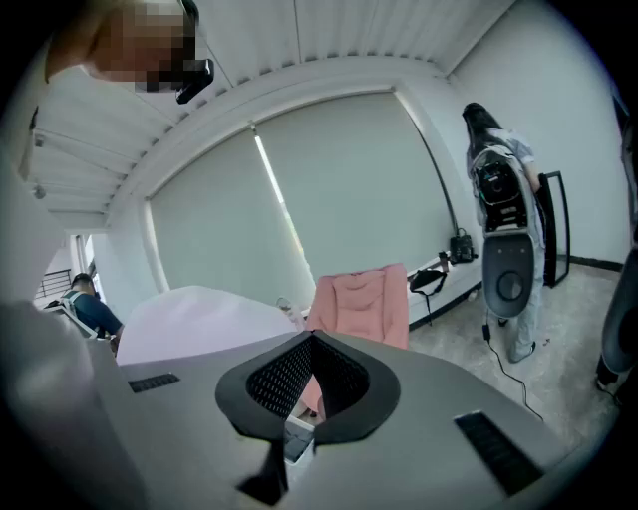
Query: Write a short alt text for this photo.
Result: A wide fisheye view of a white room with a pink chair, covered windows and a few people around.
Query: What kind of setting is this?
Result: An indoor room with white walls
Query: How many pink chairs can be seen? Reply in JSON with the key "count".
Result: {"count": 1}
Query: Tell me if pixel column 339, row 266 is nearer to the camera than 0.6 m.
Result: no
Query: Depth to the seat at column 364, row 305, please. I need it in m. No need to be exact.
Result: 0.9
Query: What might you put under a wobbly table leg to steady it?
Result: A folded piece of cardboard
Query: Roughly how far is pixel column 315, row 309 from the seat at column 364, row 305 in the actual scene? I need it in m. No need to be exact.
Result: 0.3
